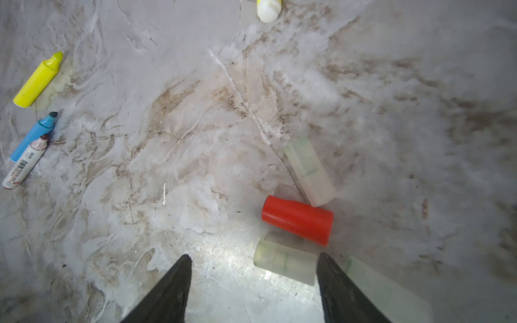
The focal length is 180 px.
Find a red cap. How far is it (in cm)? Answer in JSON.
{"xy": [307, 221], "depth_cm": 9.8}
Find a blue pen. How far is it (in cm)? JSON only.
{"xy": [44, 127], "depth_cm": 22.9}
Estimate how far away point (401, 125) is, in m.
0.094
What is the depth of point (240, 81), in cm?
13.2
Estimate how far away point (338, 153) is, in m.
0.105
